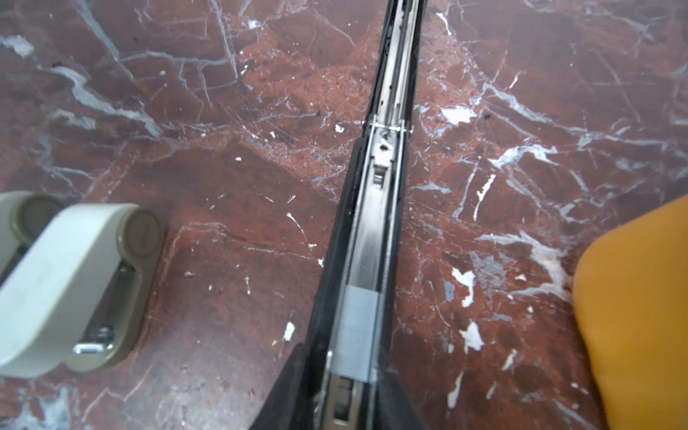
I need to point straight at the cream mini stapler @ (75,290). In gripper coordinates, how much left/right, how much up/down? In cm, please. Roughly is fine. 9 cm left, 3 cm up
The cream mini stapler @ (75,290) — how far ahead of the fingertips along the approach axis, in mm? 5 mm
